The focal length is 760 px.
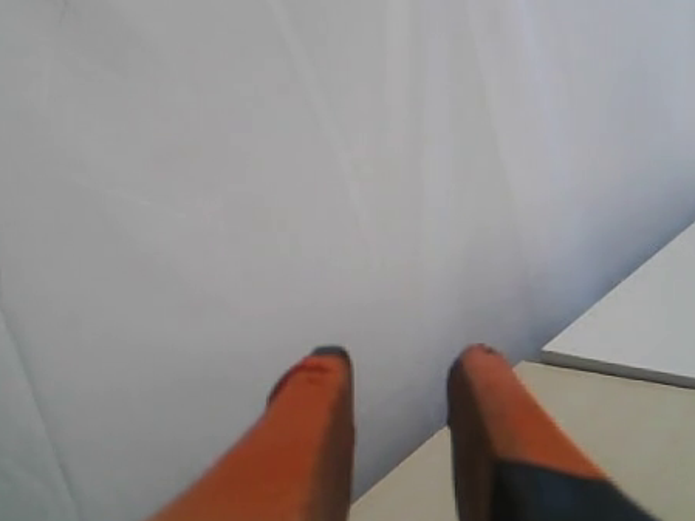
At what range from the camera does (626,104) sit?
1.215 metres

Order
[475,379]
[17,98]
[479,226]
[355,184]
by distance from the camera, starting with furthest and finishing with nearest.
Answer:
[479,226]
[355,184]
[17,98]
[475,379]

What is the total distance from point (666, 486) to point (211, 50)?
2.031 ft

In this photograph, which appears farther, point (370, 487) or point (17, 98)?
point (370, 487)

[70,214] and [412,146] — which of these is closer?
[70,214]

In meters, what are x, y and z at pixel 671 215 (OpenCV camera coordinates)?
(0.593, -0.081, 1.363)

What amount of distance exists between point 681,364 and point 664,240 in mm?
469

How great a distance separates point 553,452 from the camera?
87mm

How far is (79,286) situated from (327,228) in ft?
0.901

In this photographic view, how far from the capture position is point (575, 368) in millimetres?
1018

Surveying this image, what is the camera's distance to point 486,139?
3.324ft

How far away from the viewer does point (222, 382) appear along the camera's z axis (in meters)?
0.811

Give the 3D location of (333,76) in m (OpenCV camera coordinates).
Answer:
(-0.016, -0.207, 0.845)

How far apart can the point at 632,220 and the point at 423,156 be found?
1.692 feet

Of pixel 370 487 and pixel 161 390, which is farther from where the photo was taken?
pixel 370 487

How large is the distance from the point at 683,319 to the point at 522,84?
0.401m

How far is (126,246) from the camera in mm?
732

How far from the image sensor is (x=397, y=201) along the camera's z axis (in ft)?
3.040

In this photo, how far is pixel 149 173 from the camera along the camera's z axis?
0.736 metres

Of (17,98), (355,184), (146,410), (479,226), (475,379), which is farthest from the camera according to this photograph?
(479,226)

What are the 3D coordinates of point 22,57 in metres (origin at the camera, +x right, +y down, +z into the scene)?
(-0.274, -0.173, 0.658)

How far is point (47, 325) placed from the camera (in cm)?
69.8

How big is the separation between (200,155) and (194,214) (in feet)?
0.193
